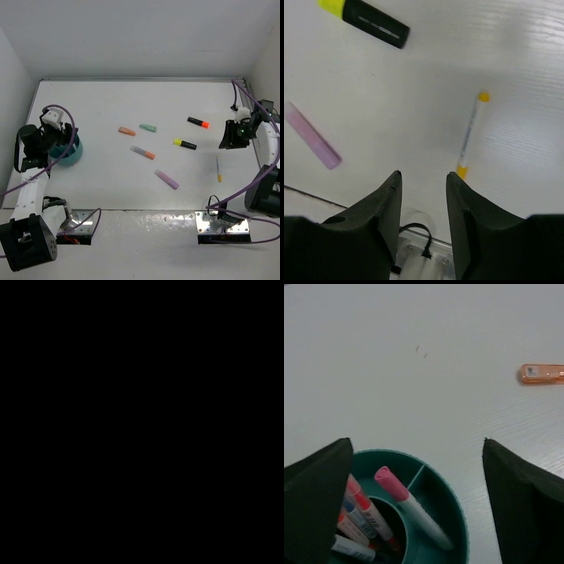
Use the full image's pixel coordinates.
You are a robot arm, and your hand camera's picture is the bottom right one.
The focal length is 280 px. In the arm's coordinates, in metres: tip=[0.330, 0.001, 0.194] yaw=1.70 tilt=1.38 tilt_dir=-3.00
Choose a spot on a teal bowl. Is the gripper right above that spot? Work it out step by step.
Teal bowl: at (462, 526)
Spot straight below the gripper: (431, 497)
Error right in the picture ~ 0.027 m
Error up in the picture ~ -0.029 m
Picture right, in the arm's axes = (cos(yaw), sin(yaw)) = (cos(1.70), sin(1.70)) = (-0.129, 0.992)
Picture up, in the arm's axes = (-sin(yaw), cos(yaw)) = (-0.992, -0.129)
Move = error right * picture right + error up * picture up = 0.027 * (-0.129, 0.992) + (-0.029) * (-0.992, -0.129) = (0.025, 0.031) m
Target = tip + move = (0.330, 0.001) + (0.025, 0.031) = (0.355, 0.032) m
Length of the move = sqrt(0.025**2 + 0.031**2) = 0.040 m
Lined up (within 0.02 m)? 0.040 >= 0.02, so no
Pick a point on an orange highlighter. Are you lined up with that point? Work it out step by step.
Orange highlighter: at (551, 373)
Spot straight below the gripper: (431, 497)
Error right in the picture ~ 0.157 m
Error up in the picture ~ 0.162 m
Picture right, in the arm's axes = (cos(yaw), sin(yaw)) = (cos(1.70), sin(1.70)) = (-0.129, 0.992)
Picture up, in the arm's axes = (-sin(yaw), cos(yaw)) = (-0.992, -0.129)
Move = error right * picture right + error up * picture up = 0.157 * (-0.129, 0.992) + 0.162 * (-0.992, -0.129) = (-0.181, 0.135) m
Target = tip + move = (0.330, 0.001) + (-0.181, 0.135) = (0.149, 0.136) m
Length of the move = sqrt((-0.181)**2 + 0.135**2) = 0.226 m
Lined up (within 0.02 m)? 0.226 >= 0.02, so no
